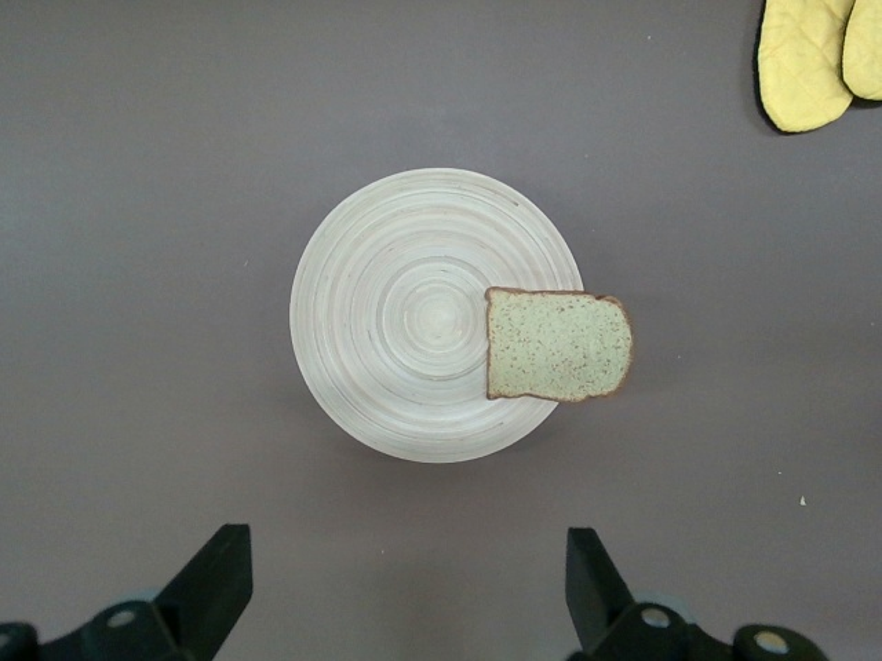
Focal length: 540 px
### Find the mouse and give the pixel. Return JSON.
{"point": null}

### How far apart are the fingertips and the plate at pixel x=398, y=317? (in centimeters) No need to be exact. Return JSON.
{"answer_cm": 41}

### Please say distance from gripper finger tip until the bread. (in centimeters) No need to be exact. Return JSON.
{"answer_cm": 38}

